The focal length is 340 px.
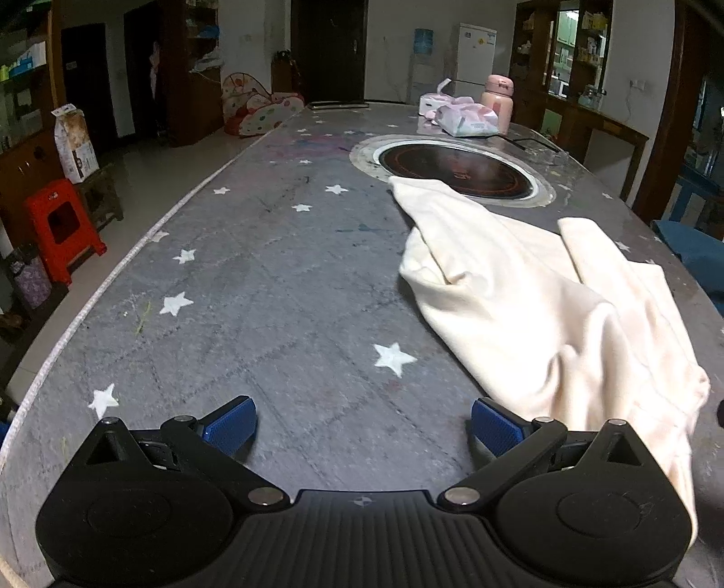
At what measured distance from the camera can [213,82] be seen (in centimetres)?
282.8

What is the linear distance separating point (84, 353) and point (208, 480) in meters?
0.196

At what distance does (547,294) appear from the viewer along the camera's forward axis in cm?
21.2

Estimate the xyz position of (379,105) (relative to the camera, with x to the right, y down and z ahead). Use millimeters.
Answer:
(43, -612, 830)

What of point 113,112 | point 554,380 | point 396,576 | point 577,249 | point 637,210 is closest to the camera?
point 396,576

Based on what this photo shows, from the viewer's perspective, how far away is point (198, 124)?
2.868 metres

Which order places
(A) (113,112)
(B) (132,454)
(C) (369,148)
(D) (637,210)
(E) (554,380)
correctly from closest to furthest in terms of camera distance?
(B) (132,454), (E) (554,380), (C) (369,148), (D) (637,210), (A) (113,112)

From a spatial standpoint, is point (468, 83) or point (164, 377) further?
point (468, 83)

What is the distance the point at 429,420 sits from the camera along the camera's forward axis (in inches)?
6.33

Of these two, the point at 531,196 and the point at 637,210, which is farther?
the point at 637,210

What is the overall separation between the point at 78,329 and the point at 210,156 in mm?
2926

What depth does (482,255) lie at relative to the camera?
25.4 cm

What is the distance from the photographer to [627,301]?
22.4 cm

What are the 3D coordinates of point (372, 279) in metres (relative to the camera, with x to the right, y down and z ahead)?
(0.006, -0.027, 0.238)

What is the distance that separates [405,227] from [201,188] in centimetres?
26.7

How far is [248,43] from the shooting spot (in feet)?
8.937

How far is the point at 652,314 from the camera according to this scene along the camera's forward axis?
207mm

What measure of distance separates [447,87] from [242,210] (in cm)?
444.0

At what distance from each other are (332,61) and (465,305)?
4753 mm

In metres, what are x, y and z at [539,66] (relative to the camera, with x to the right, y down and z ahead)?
(2.173, -3.128, 2.871)

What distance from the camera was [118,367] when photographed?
17.1 centimetres

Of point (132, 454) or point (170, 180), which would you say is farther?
point (170, 180)

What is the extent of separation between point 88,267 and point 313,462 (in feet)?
6.307
